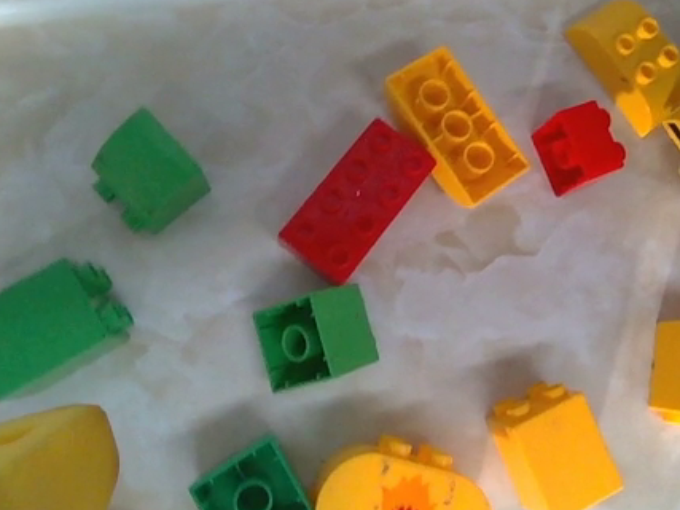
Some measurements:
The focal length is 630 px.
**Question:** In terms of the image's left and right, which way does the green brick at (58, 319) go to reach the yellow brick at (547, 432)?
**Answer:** Right.

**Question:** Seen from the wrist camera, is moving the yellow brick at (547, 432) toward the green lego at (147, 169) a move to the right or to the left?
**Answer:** Left.

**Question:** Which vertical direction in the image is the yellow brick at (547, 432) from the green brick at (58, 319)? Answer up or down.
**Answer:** Down.

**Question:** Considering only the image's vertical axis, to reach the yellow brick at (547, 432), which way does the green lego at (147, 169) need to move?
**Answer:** Down.

